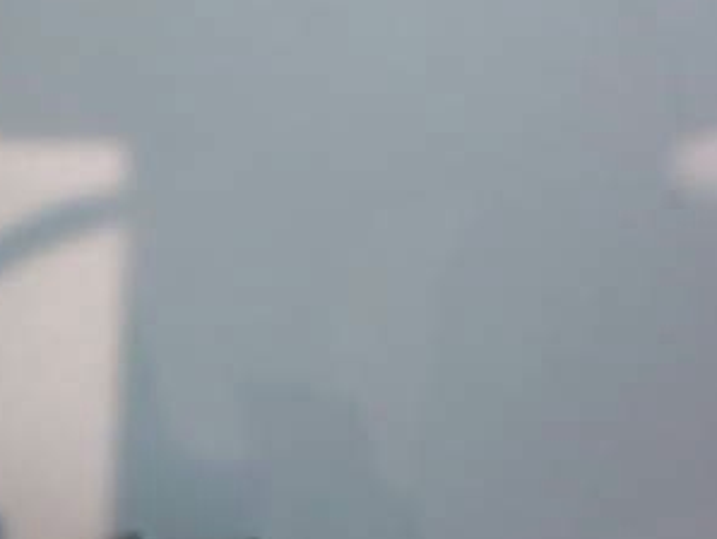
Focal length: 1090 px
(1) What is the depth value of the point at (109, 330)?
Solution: 4.3 in or so.
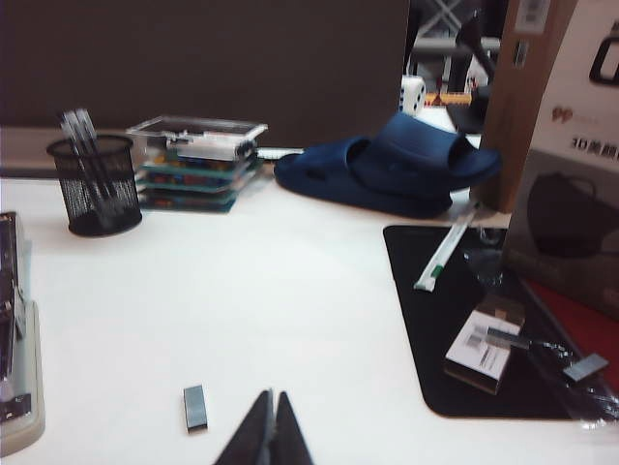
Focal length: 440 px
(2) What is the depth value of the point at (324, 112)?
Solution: 29.2 in or so.
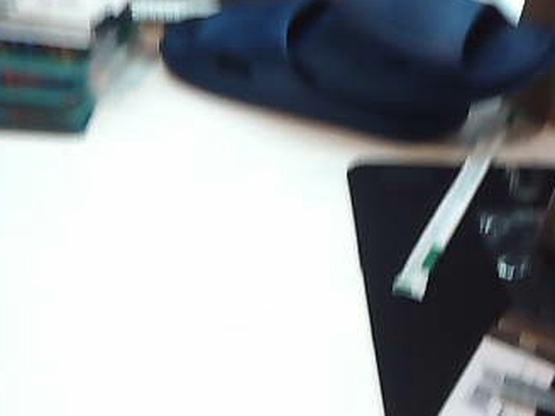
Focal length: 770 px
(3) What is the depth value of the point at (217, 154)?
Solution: 22.7 in or so.
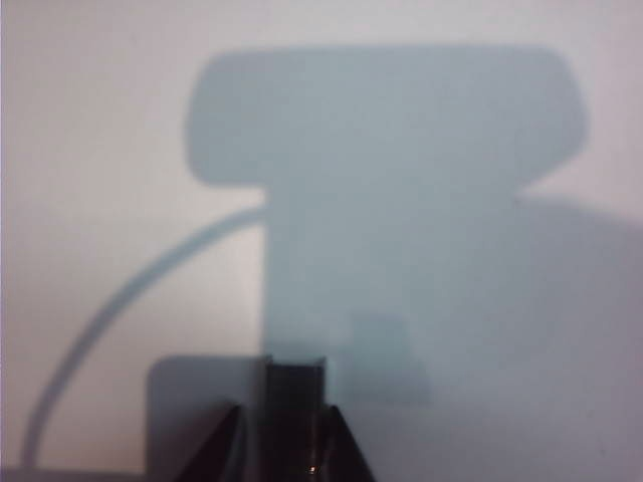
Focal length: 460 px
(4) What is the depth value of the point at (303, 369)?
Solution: 3.8 in or so.
